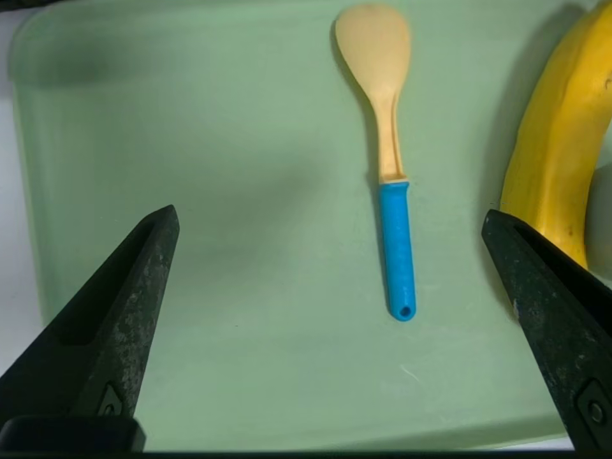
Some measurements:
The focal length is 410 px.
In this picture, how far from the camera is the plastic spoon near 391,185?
~22.3 centimeters
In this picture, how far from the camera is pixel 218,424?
~23.0 centimeters
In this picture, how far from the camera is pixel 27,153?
~22.2 centimeters
